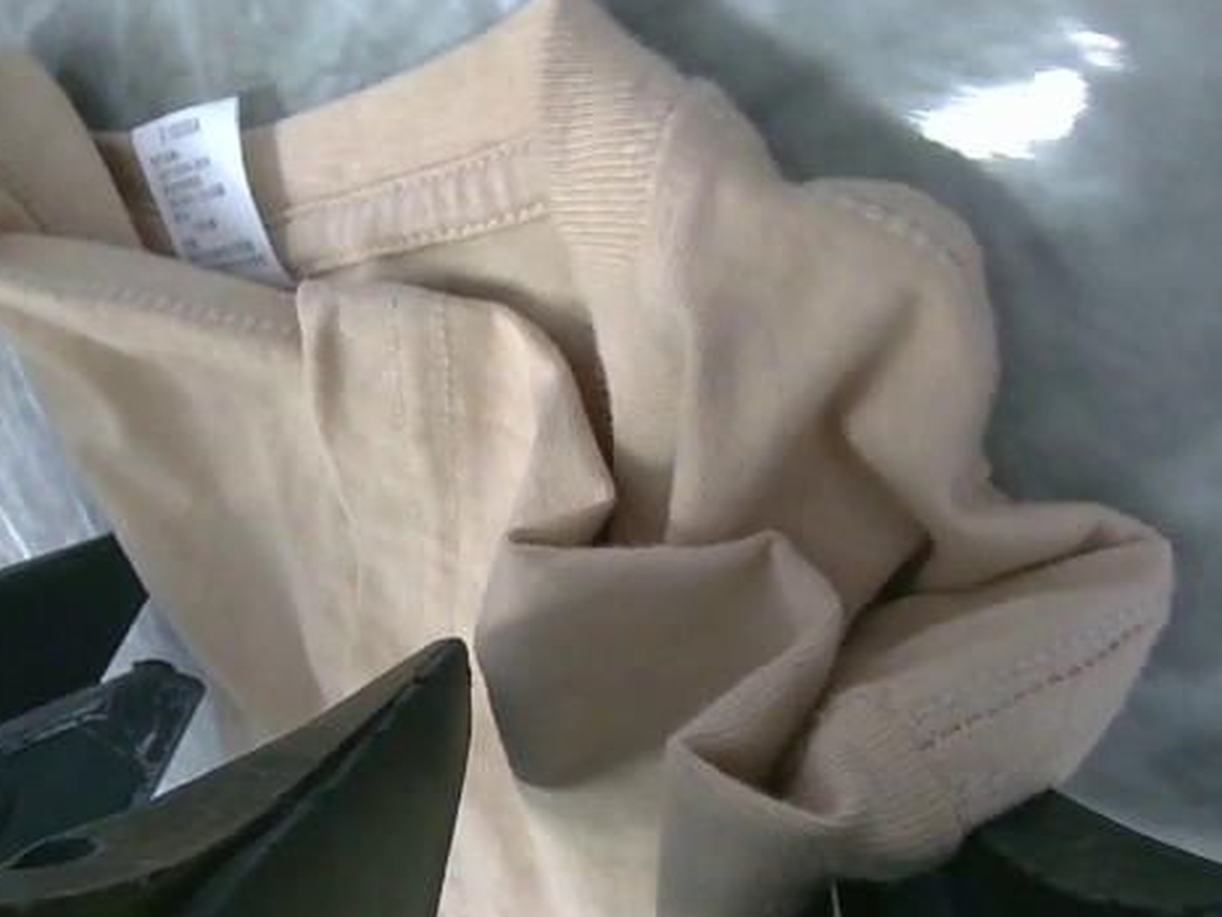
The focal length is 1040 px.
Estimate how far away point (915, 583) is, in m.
0.113
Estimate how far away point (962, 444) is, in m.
0.106
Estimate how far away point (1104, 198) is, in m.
0.102
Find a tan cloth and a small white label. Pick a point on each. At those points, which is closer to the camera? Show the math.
Tan cloth: pixel (617, 407), depth ~ 12.7 cm
Small white label: pixel (190, 146), depth ~ 17.6 cm
Comparison: 12.7 < 17.6
Closer: tan cloth
